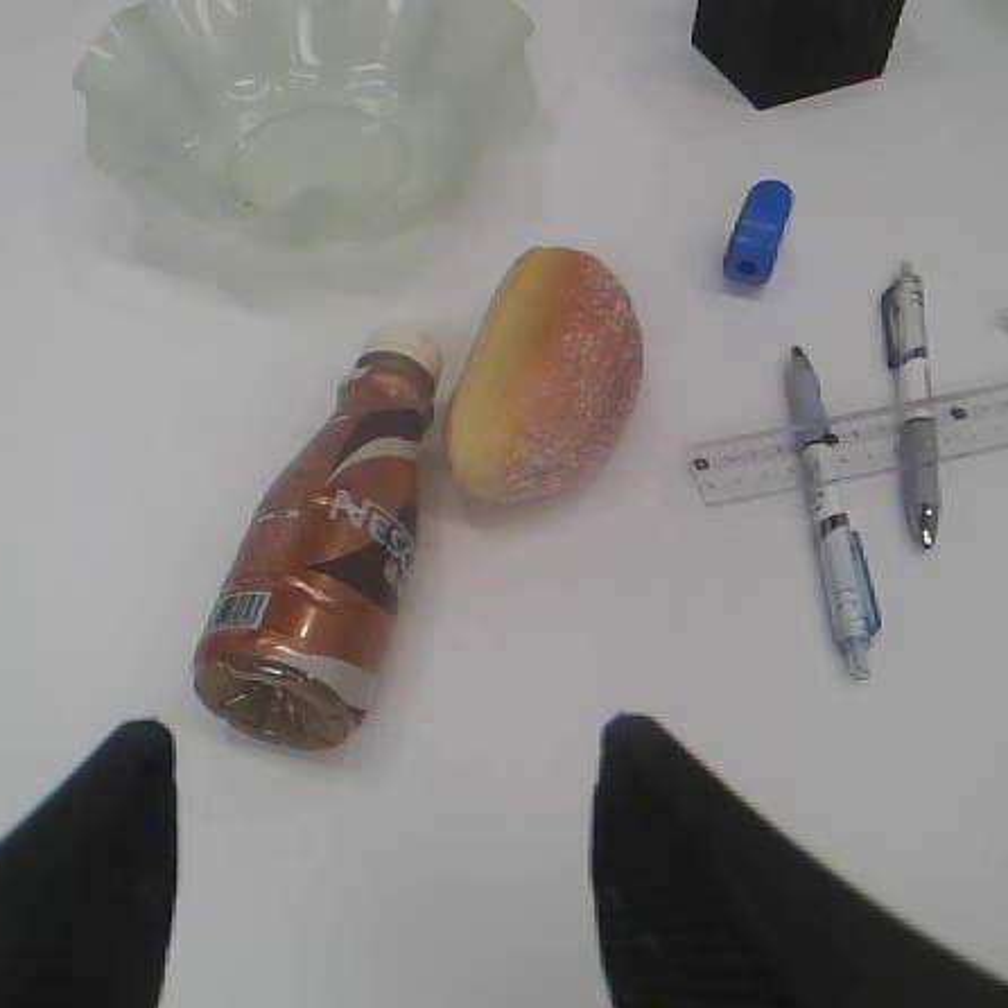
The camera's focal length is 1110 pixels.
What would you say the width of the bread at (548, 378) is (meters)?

Approx. 0.062 m.

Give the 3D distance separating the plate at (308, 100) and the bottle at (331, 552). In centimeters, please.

Approx. 33.5 cm.

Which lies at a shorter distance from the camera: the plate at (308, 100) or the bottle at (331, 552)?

The bottle.

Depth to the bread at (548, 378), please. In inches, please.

Approx. 15.3 in.

